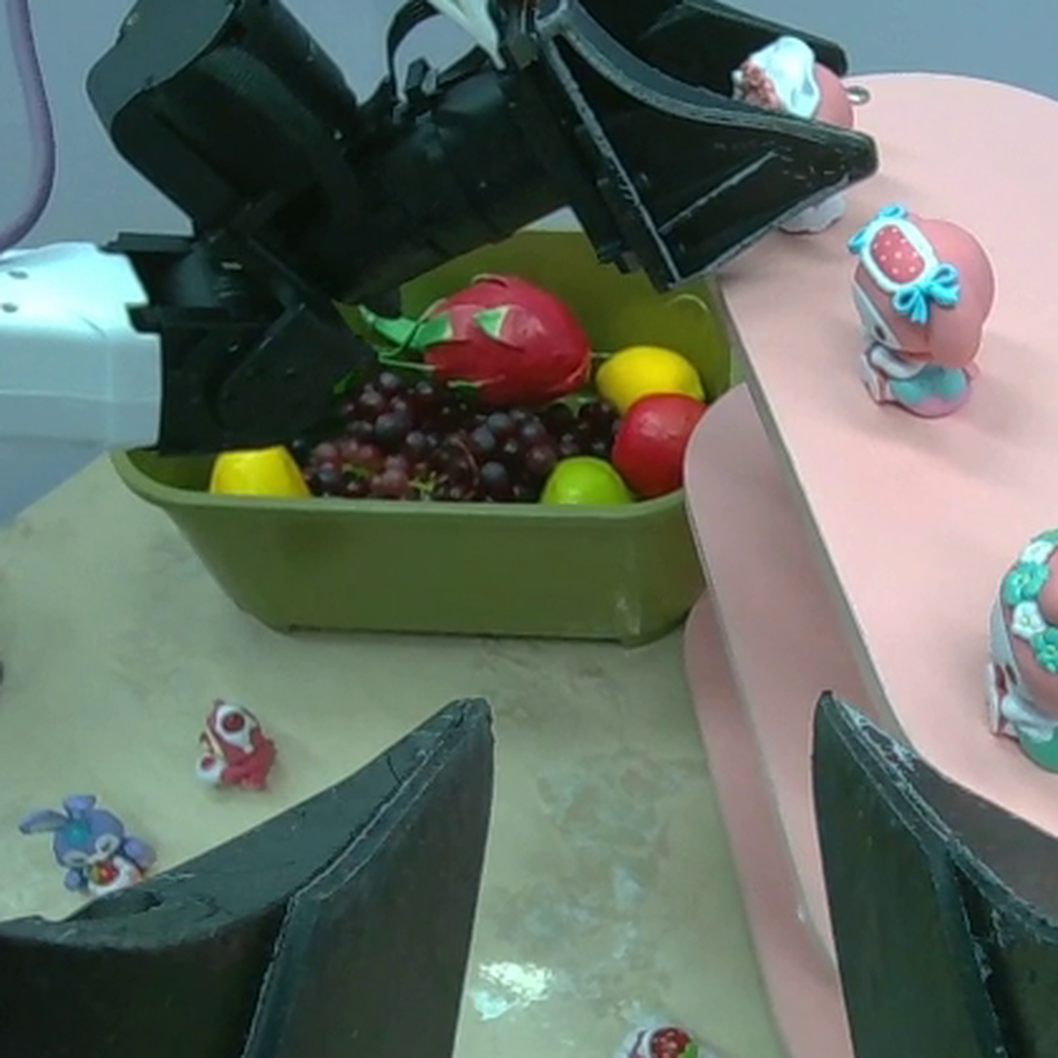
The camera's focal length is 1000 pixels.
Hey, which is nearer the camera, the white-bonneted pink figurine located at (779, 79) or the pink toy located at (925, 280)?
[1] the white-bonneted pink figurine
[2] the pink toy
[2] the pink toy
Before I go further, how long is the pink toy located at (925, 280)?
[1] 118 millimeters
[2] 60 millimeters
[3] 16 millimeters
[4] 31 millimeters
[2] 60 millimeters
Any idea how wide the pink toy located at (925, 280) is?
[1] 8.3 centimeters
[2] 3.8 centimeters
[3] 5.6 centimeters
[2] 3.8 centimeters
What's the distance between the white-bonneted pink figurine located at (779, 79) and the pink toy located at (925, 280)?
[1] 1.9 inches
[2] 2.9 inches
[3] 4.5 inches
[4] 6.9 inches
[3] 4.5 inches
